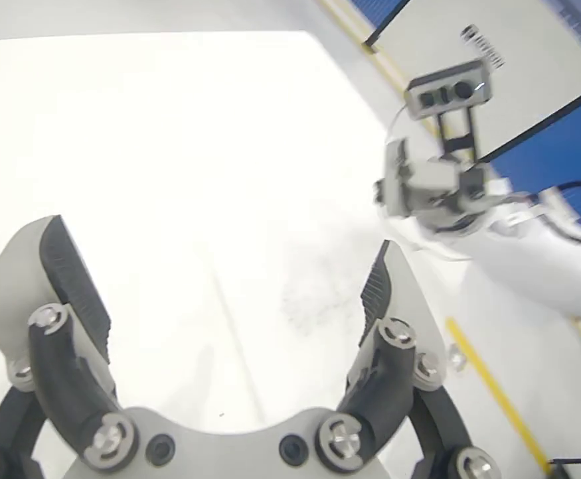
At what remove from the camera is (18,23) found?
1.007 m

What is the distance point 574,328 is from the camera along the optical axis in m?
3.116

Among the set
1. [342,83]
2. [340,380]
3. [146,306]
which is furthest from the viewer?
[342,83]

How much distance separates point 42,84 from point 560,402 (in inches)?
125.03

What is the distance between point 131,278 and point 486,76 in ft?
1.166

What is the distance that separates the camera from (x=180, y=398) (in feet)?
0.830

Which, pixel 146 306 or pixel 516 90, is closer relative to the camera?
pixel 146 306

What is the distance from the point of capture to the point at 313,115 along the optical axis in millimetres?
554

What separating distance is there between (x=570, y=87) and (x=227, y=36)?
9.343ft

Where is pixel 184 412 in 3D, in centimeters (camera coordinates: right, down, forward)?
(-8.6, 14.3, 25.1)

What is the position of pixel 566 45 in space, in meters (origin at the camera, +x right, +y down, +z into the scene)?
(1.867, -1.306, 2.253)

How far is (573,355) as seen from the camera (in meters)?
2.851

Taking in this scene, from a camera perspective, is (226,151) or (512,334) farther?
(512,334)

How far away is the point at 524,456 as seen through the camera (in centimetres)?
182.1

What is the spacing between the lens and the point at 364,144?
0.617 m

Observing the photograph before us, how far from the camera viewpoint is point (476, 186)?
27.3 cm

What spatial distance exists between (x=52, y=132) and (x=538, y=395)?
9.221 ft

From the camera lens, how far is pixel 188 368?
0.874ft

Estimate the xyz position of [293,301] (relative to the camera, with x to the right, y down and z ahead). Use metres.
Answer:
(0.003, 0.070, 0.365)

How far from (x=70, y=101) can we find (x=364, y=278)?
417 mm

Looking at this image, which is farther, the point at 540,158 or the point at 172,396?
the point at 540,158

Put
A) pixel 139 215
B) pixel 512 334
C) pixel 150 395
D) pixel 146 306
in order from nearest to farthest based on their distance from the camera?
pixel 150 395
pixel 146 306
pixel 139 215
pixel 512 334

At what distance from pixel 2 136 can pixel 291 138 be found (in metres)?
0.364
